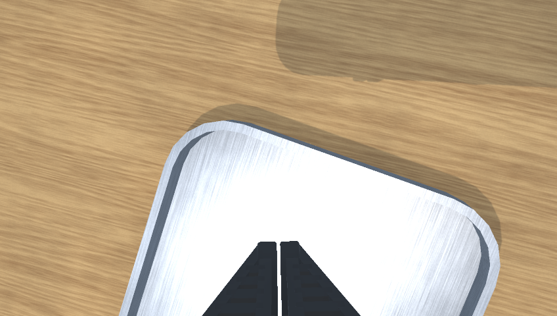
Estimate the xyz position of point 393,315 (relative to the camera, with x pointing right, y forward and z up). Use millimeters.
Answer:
(63, 260, -86)

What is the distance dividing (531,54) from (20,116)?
0.287 metres

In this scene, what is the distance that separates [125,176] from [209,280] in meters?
0.078

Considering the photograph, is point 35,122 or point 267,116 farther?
point 35,122

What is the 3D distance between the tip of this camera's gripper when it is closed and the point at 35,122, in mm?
212

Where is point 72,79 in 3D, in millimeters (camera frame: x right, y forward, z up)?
(-121, 279, 46)

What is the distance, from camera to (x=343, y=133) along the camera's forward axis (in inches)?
10.13

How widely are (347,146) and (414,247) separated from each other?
6.4 cm

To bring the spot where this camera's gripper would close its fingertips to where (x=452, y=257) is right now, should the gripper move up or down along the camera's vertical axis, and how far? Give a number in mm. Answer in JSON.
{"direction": "down", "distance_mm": 25}

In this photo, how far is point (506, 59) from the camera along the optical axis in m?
0.241

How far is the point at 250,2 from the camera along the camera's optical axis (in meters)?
0.258

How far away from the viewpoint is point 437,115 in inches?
9.80

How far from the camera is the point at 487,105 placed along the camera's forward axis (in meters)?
0.244

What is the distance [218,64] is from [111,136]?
0.251 feet

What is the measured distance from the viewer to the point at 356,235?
10.18 inches

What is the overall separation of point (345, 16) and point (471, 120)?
85 millimetres

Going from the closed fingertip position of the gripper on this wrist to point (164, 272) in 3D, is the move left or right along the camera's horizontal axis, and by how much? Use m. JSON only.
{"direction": "left", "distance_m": 0.067}

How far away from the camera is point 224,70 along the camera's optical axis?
0.264 metres

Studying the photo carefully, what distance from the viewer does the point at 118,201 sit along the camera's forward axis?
282 mm

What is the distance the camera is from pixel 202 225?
0.272 meters

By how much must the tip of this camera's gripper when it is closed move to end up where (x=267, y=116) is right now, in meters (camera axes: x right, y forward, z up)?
(-0.006, 0.124, 0.050)

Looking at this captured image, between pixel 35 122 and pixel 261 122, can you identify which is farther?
pixel 35 122

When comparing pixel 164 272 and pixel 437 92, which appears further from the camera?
pixel 164 272

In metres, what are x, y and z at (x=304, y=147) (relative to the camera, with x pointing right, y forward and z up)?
(0.013, 0.242, 0.005)
